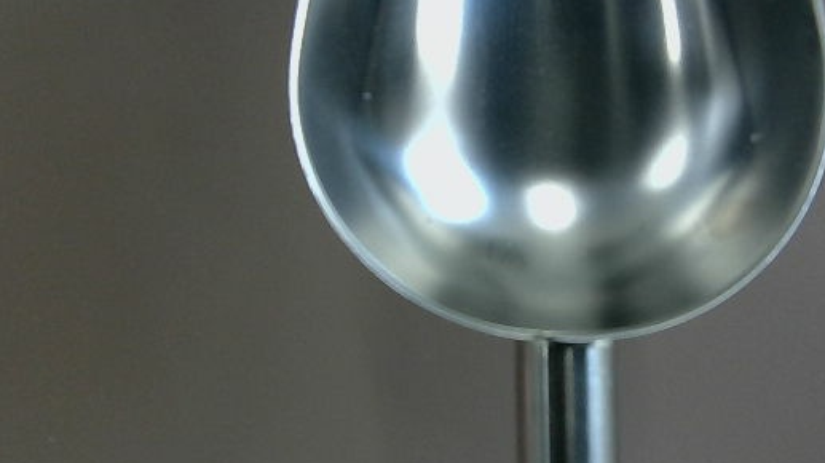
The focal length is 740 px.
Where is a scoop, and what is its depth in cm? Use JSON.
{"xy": [564, 72], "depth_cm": 14.6}
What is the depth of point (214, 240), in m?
0.25
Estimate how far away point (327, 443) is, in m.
0.26
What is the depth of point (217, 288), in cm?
25.3
